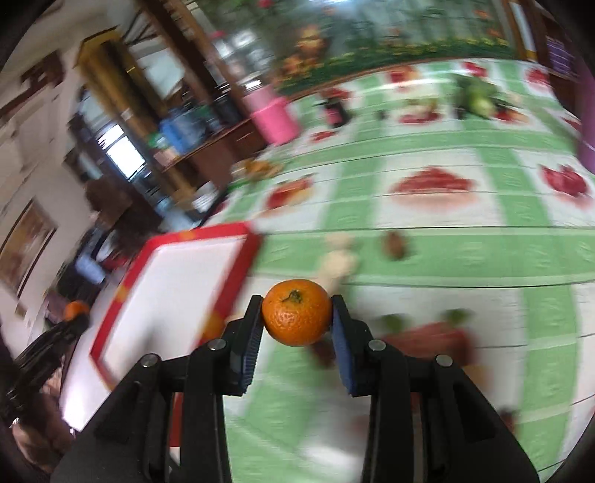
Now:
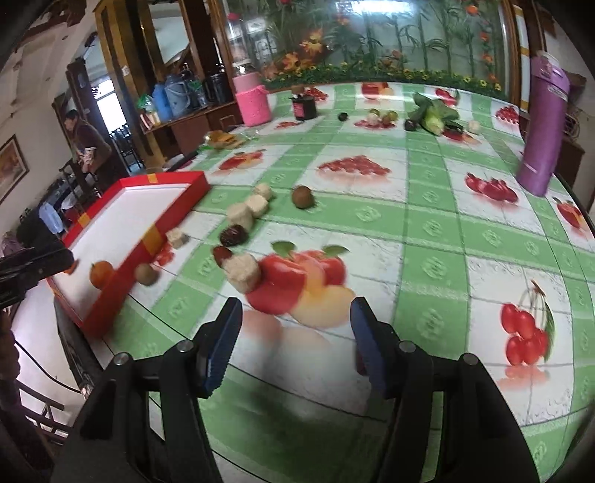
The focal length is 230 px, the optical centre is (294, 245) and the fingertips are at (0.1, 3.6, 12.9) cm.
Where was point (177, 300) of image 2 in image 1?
[272, 405]
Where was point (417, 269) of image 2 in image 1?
[539, 319]
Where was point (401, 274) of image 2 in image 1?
[528, 330]
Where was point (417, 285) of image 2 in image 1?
[543, 340]
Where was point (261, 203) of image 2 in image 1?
[349, 261]
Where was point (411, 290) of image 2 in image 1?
[538, 347]
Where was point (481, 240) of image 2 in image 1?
[579, 259]
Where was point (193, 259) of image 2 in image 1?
[276, 349]
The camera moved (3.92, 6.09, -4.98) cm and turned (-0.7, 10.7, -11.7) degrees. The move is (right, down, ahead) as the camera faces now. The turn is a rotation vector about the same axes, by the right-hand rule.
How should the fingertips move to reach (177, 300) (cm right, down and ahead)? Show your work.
In image 1: (272, 405)
Lens distortion: too large to triangulate
Depth by eye ~ 18.1 cm
Right of the camera ~ -10.4 cm
Down from the camera ~ 4.9 cm
Offset = (right, down, depth) - fingertips = (-10.4, 4.9, 18.1) - (0.1, 3.6, 12.9) = (-10.5, 1.3, 5.2) cm
Between the fingers? no
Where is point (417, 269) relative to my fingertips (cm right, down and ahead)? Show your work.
In image 1: (539, 319)
Lens distortion: too large to triangulate
Depth by eye ~ 16.0 cm
Right of the camera ~ 9.6 cm
Down from the camera ~ 1.9 cm
Offset = (right, down, depth) - fingertips = (9.6, 1.9, 16.0) - (0.1, 3.6, 12.9) = (9.5, -1.7, 3.1) cm
Between the fingers? no
